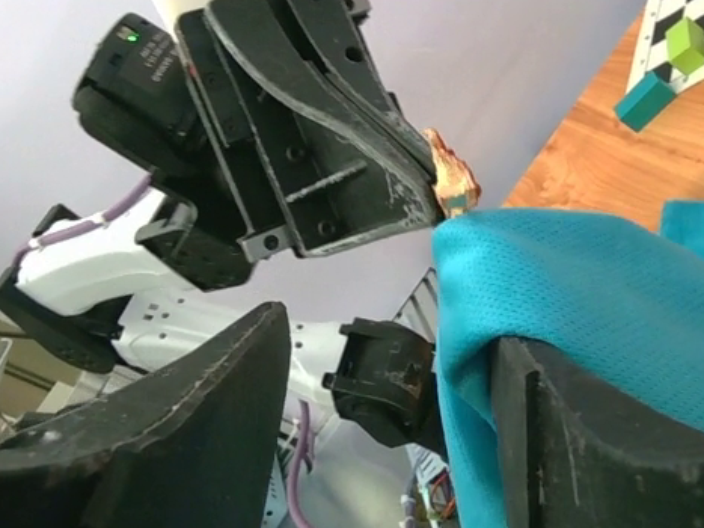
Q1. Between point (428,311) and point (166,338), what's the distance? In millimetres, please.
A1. ~355 millimetres

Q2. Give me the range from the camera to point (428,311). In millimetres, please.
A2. ~808 millimetres

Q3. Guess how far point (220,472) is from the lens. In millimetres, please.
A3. ~101 millimetres

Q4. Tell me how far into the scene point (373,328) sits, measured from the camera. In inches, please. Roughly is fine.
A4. ~21 inches

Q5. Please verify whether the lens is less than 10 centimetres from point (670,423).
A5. Yes

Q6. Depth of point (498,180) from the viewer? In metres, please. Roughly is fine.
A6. ~0.83 metres

